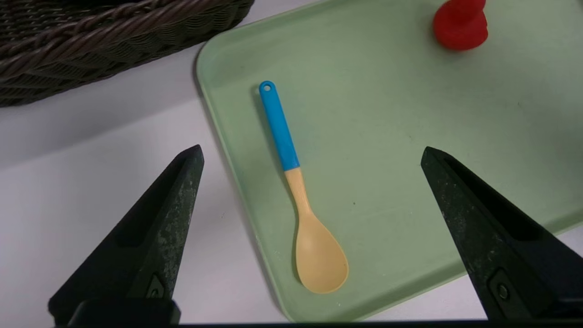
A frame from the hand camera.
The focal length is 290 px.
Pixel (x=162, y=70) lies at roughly 10.7 inches from the camera.
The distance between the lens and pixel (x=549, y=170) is 10.5 inches.
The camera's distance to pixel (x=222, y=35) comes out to 10.4 inches.
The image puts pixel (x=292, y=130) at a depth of 10.4 inches.
